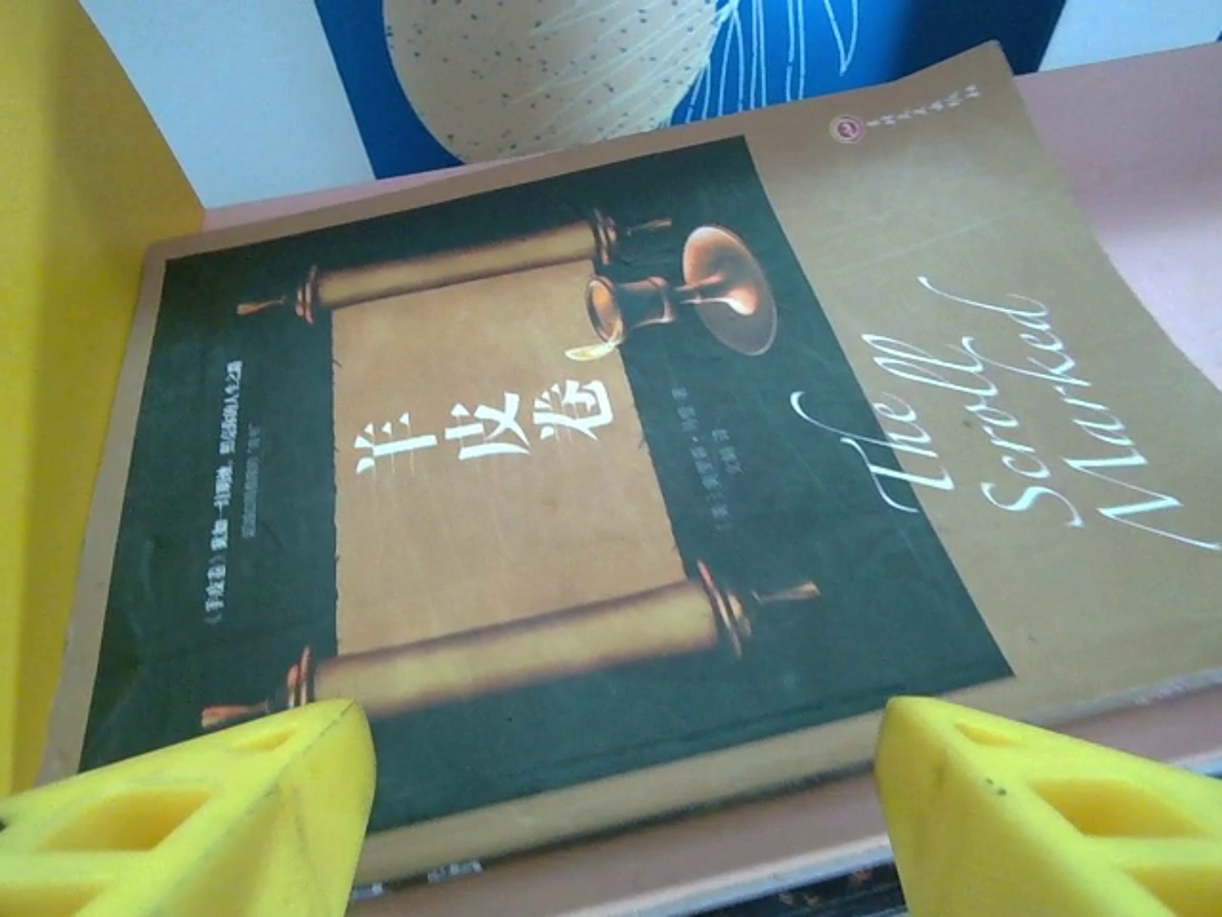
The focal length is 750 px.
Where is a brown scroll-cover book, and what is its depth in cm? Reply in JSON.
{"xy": [575, 480], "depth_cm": 13.6}
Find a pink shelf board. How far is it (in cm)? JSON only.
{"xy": [1148, 153], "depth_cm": 20.7}
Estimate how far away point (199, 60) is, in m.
0.362
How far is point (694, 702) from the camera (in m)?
0.112
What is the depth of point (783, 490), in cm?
13.3
